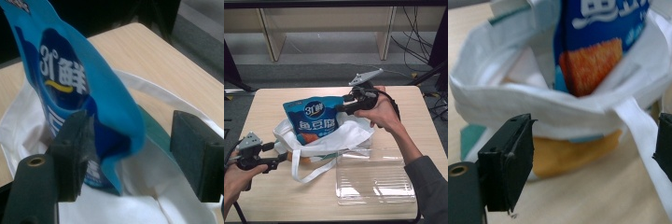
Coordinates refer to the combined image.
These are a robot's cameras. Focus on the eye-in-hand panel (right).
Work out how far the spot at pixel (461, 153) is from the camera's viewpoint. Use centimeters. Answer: Somewhere near 22.4 cm.
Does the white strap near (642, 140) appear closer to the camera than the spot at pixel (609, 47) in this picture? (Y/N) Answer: Y
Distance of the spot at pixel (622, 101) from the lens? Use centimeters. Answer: About 15.7 cm from the camera.
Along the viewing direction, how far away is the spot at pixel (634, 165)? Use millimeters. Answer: Its depth is about 229 mm.
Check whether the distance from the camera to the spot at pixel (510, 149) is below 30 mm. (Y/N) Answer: N
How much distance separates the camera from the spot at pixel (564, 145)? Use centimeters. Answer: It's roughly 22.2 cm from the lens.
